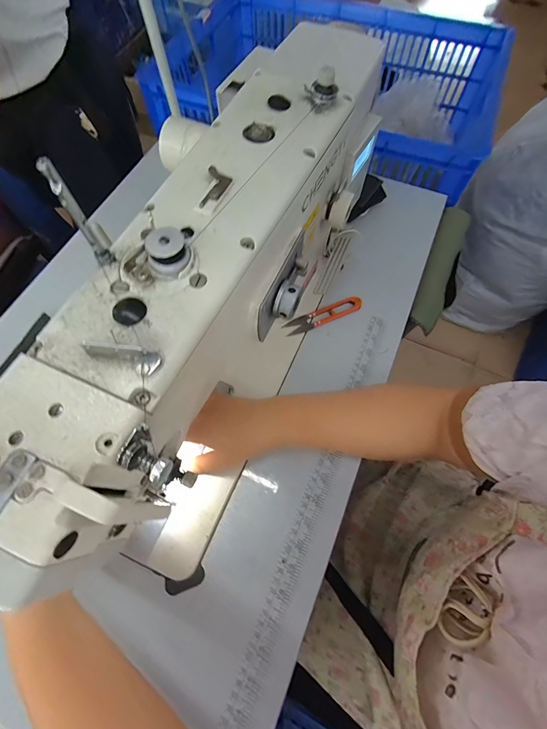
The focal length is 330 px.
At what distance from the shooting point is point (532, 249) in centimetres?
98.8

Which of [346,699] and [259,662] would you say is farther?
[346,699]

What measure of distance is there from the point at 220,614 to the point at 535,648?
26.7 centimetres

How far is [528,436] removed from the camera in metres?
0.264

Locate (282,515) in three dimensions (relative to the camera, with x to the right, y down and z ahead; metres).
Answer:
(0.011, 0.171, 0.373)

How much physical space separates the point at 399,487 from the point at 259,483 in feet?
0.939

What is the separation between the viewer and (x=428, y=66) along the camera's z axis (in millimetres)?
768

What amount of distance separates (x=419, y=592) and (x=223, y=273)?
1.060 feet

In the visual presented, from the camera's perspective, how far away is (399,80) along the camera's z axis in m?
0.805

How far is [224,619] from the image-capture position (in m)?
0.335

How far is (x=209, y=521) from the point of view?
36.9cm

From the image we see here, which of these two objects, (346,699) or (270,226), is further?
(346,699)

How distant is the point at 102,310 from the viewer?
21.2 cm

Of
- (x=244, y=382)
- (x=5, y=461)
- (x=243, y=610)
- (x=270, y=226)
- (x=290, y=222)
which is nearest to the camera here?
(x=5, y=461)

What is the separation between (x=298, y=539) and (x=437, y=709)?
16.6cm

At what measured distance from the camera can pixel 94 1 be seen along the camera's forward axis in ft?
4.920

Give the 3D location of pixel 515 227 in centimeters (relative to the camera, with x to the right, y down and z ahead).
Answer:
(73.9, -42.0, 100.5)

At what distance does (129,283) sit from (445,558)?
0.363 metres

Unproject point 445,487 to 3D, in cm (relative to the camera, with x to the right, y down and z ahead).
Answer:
(27.8, 19.8, 53.1)

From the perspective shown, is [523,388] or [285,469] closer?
[523,388]

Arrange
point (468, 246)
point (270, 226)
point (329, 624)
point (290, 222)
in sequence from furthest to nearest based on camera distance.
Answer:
point (468, 246)
point (329, 624)
point (290, 222)
point (270, 226)

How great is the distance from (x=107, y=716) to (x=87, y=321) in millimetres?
290

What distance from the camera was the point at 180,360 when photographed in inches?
8.15
